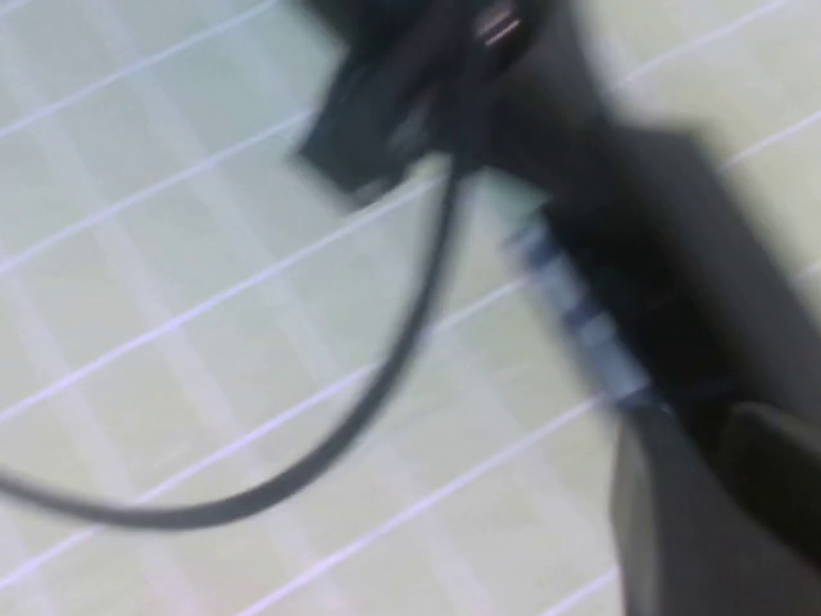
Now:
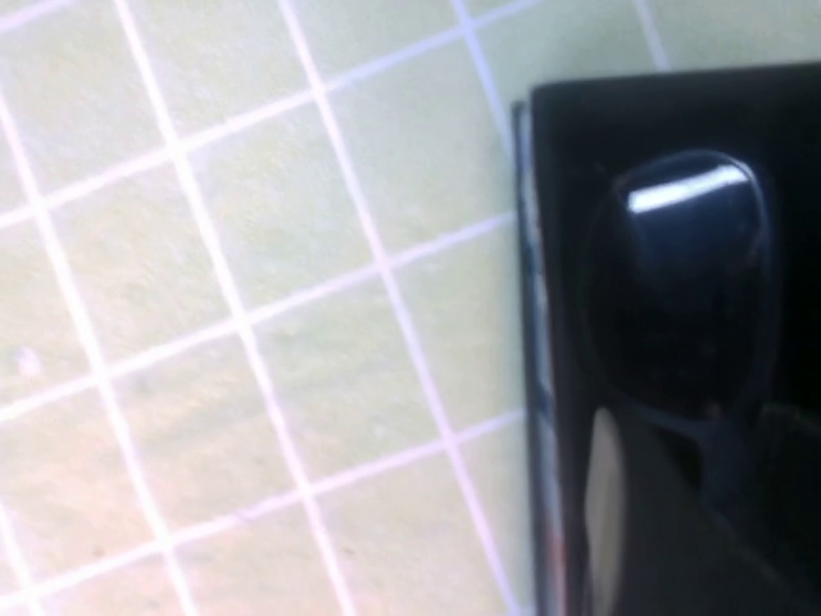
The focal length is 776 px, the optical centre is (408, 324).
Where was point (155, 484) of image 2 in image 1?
[286, 526]
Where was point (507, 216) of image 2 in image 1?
[521, 282]
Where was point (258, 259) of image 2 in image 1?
[346, 339]
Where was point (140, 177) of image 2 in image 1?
[250, 295]
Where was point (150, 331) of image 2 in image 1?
[269, 405]
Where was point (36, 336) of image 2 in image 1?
[177, 425]
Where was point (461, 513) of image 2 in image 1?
[533, 503]
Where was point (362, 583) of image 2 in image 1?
[467, 576]
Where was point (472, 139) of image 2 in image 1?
[486, 236]
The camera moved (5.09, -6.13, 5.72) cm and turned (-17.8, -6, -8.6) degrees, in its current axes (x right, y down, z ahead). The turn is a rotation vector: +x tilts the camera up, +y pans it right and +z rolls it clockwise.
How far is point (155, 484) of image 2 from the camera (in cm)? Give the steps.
Same point in image 1: (286, 526)
Lens distortion: small
With the camera's turn undone = (286, 526) rotated by (17.8, 6, 8.6) degrees = (361, 267)
Disparity in y = 267 − 484 = -217 px
Pixels from centre = 267 − 324 = -57 px
Depth = (focal length × move down − pixels from centre × move ahead) ÷ disparity = (776 × (-6.13) − (-57) × 5.72) ÷ (-217) = (-4756.88 − (-326.04)) ÷ (-217) = -4430.84 ÷ (-217) = 20.4 cm
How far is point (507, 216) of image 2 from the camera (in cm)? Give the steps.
Same point in image 1: (521, 282)
Lens distortion: small
With the camera's turn undone = (521, 282) rotated by (17.8, 6, 8.6) degrees = (641, 51)
Disparity in y = 51 − 216 = -165 px
Pixels from centre = 51 − 324 = -273 px
Depth = (focal length × move down − pixels from centre × move ahead) ÷ disparity = (776 × (-6.13) − (-273) × 5.72) ÷ (-165) = (-4756.88 − (-1561.56)) ÷ (-165) = -3195.32 ÷ (-165) = 19.4 cm
